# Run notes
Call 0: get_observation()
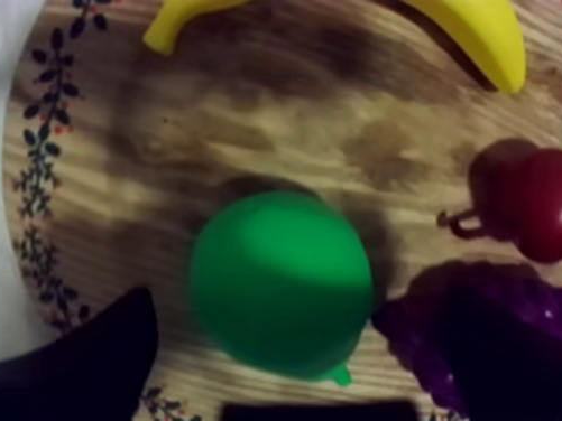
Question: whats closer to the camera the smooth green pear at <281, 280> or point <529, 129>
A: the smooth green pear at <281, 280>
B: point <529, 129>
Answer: A

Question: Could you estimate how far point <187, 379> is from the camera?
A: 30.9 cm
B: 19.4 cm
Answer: B

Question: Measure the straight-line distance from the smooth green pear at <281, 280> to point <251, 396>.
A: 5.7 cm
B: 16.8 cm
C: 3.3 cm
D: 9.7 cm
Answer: D

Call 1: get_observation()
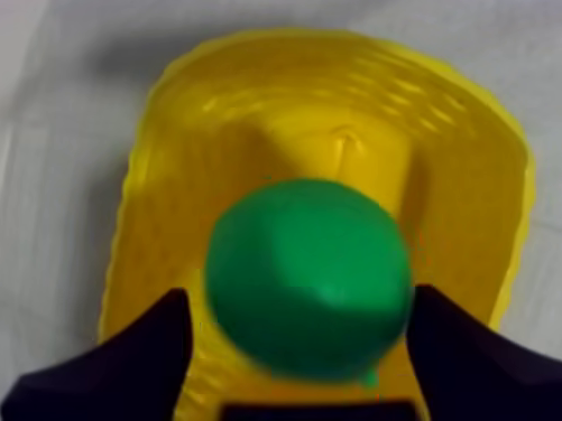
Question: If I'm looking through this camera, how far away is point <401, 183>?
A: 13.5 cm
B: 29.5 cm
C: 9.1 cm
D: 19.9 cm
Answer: B

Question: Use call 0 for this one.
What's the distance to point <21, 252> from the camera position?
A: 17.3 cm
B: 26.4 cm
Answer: A

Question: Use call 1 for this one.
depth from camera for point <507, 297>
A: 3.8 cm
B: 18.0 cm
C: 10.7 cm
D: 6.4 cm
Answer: B

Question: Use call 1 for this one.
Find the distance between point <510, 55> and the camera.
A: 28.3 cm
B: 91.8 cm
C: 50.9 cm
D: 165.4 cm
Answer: A

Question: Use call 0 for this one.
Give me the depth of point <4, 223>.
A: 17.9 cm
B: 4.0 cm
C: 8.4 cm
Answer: A

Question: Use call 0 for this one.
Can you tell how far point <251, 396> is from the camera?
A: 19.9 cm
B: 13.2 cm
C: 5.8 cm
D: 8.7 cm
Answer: A

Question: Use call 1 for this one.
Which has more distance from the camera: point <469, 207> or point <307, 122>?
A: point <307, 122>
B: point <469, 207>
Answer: A

